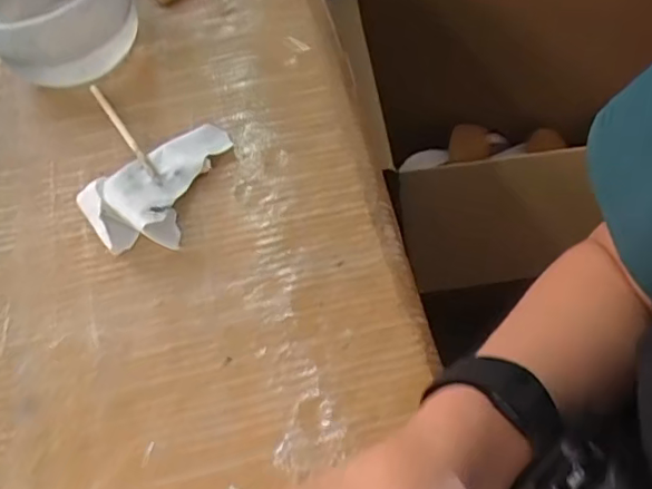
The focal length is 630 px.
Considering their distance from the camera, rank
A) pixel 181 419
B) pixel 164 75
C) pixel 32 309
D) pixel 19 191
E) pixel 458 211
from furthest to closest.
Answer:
pixel 458 211, pixel 164 75, pixel 19 191, pixel 32 309, pixel 181 419

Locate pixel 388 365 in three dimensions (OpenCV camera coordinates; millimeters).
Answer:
(36, 71, 365)

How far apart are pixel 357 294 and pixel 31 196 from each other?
229mm

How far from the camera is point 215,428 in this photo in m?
0.349

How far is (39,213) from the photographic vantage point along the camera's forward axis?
426mm

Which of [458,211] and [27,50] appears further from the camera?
[458,211]

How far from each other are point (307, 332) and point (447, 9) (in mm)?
744

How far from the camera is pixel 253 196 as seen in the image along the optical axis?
0.427 m

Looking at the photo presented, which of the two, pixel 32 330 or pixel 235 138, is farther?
pixel 235 138

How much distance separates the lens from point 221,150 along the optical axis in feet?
1.419

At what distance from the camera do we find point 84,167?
443mm

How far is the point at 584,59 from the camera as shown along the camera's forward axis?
43.57 inches

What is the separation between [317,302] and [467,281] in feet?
1.403

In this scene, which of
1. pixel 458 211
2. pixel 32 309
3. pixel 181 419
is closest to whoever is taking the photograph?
pixel 181 419

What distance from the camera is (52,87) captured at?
48.2 cm

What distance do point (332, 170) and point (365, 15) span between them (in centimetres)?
59.5

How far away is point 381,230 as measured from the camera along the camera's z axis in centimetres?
41.4

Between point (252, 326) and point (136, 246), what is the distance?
93 mm

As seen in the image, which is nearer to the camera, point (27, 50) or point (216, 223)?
point (216, 223)

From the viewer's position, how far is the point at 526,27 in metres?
1.015

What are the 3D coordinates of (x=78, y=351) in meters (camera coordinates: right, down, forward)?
(-0.145, 0.063, 0.377)

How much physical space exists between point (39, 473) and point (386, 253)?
23.3 centimetres

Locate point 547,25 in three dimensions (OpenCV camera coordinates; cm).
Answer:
(36.0, -35.6, 102.6)
